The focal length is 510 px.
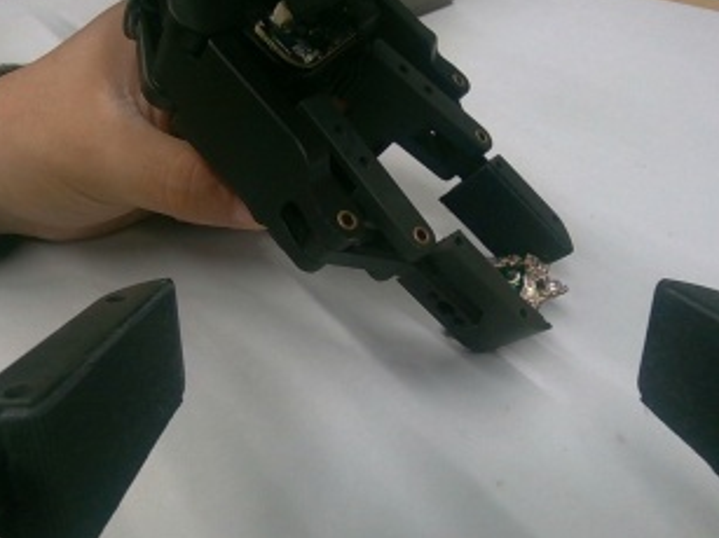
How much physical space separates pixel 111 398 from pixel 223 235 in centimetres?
14.0

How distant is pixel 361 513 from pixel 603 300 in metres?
0.106

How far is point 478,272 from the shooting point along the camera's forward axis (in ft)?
0.466

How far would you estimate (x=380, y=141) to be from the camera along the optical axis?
0.558 feet

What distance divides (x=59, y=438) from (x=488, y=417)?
11.1 cm

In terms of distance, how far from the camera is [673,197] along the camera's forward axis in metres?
0.210

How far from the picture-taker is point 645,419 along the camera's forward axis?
0.139 meters

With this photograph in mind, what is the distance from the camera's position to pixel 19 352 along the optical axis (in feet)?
0.544

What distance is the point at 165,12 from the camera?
0.119m

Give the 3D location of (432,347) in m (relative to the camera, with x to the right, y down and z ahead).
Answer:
(0.023, 0.025, 0.160)

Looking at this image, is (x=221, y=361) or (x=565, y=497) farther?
(x=221, y=361)

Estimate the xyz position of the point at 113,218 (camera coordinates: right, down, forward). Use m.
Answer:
(-0.097, -0.020, 0.199)

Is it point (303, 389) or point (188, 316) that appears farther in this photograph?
point (188, 316)

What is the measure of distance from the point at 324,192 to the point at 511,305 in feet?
0.210

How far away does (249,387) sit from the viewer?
0.152 m

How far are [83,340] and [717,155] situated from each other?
0.266 metres

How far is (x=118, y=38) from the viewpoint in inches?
5.90

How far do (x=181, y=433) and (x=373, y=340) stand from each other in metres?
0.063

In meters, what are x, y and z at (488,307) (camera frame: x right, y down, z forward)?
(0.037, 0.011, 0.147)

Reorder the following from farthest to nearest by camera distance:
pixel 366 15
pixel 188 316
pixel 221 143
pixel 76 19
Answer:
pixel 76 19 → pixel 188 316 → pixel 366 15 → pixel 221 143

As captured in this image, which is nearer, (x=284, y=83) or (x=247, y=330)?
(x=284, y=83)

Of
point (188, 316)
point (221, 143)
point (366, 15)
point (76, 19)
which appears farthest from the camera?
point (76, 19)

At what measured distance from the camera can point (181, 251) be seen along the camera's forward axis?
199mm
